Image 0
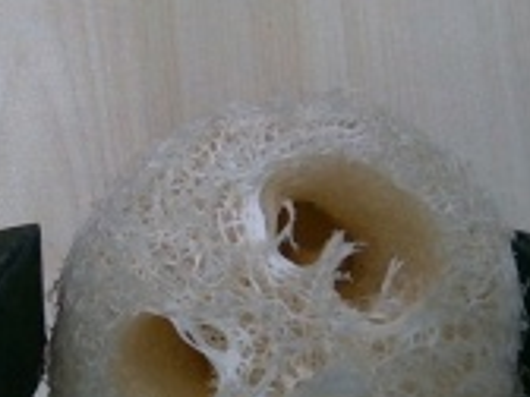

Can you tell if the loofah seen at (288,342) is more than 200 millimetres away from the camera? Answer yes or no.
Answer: no
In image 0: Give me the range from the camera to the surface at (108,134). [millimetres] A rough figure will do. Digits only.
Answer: 164
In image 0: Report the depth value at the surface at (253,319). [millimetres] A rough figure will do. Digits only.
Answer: 78
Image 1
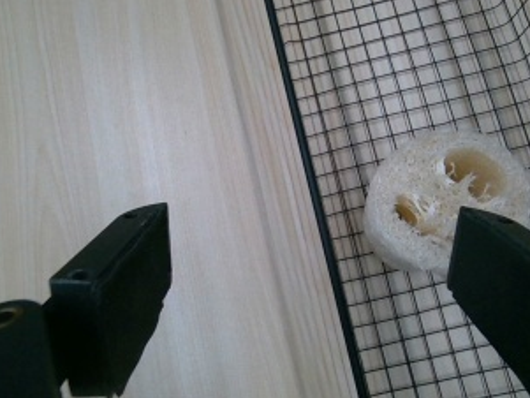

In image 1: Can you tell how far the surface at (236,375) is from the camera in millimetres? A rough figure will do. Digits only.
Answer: 227
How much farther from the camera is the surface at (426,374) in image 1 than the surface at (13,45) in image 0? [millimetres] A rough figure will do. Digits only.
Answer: 49
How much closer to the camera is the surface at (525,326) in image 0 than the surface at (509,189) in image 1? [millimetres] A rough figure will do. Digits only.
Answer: 53
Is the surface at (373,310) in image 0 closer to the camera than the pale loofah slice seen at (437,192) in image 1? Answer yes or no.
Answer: yes
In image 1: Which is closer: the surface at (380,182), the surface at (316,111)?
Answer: surface at (380,182)
